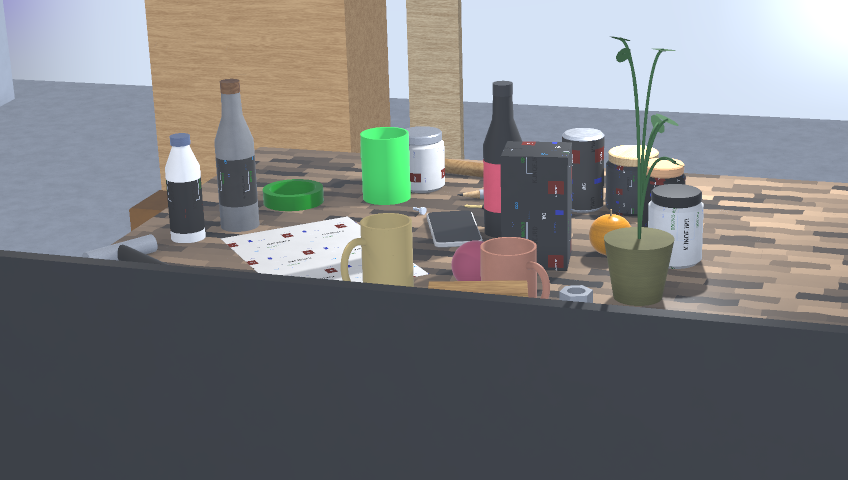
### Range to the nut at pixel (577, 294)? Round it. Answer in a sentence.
The camera sees the nut at pixel (577, 294) at a depth of 1.9 m.

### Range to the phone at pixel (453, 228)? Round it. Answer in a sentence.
The camera sees the phone at pixel (453, 228) at a depth of 2.2 m.

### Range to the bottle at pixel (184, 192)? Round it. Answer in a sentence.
The camera sees the bottle at pixel (184, 192) at a depth of 2.2 m.

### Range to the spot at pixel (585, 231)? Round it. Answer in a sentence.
The camera sees the spot at pixel (585, 231) at a depth of 2.2 m.

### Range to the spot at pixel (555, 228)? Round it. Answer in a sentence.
The camera sees the spot at pixel (555, 228) at a depth of 2.0 m.

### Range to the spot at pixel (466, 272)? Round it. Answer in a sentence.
The camera sees the spot at pixel (466, 272) at a depth of 2.0 m.

